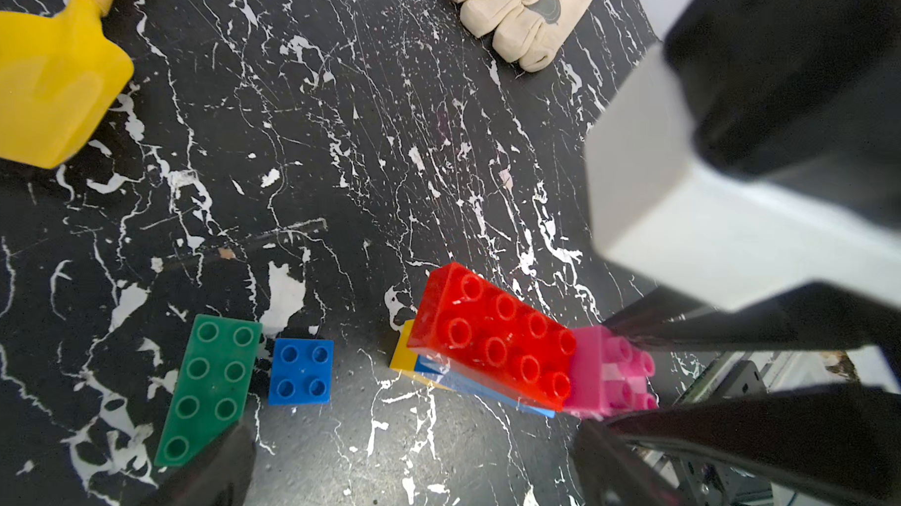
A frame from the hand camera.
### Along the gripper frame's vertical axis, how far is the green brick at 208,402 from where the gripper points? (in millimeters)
43 down

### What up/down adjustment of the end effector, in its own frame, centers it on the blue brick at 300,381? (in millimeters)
50 down

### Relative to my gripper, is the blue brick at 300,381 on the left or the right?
left

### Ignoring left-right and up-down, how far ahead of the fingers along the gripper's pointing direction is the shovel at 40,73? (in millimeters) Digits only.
129

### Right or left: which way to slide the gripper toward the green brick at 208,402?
left

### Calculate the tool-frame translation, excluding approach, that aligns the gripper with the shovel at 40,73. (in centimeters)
19.5 to the left; 8.8 up

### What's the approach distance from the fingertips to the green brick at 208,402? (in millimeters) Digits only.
48

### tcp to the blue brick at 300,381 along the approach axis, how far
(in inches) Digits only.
2.6

